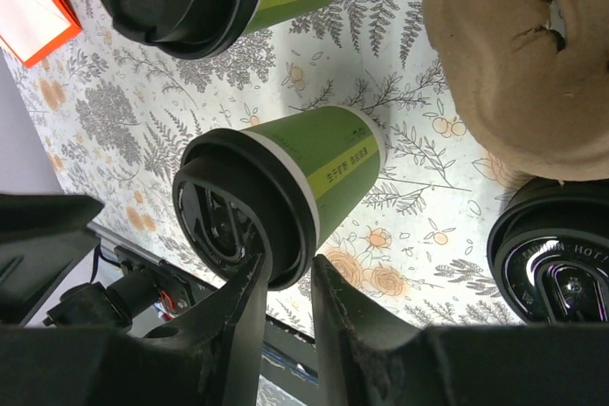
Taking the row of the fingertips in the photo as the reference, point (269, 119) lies above it.
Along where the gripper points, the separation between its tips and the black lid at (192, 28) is 6.3 centimeters.
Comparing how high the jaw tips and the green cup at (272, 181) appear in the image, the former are lower.
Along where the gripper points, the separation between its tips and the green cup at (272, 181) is 3.3 centimeters.
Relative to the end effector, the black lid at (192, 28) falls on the left.
